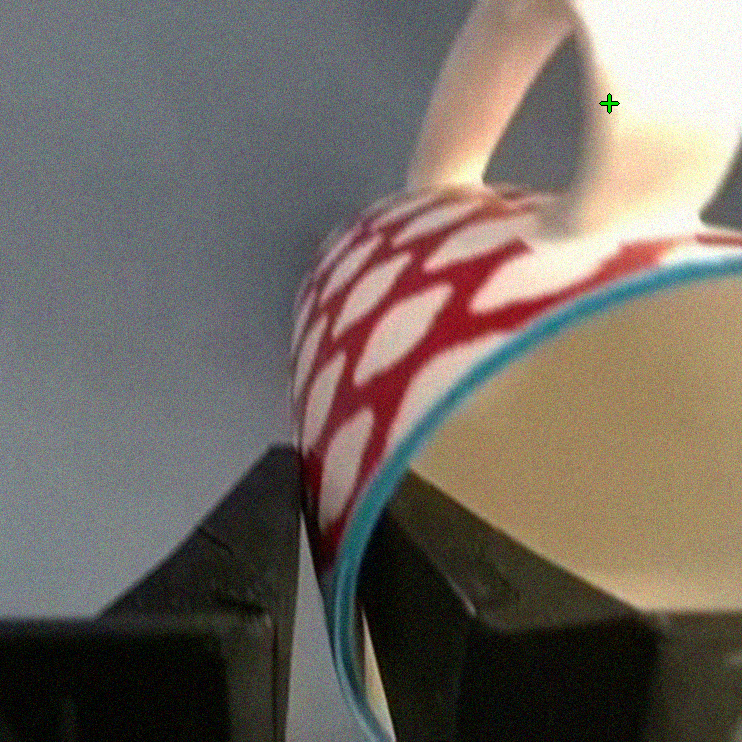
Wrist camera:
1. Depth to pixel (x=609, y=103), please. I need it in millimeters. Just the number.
73
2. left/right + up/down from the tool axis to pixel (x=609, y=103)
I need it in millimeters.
right: 26 / up: 58
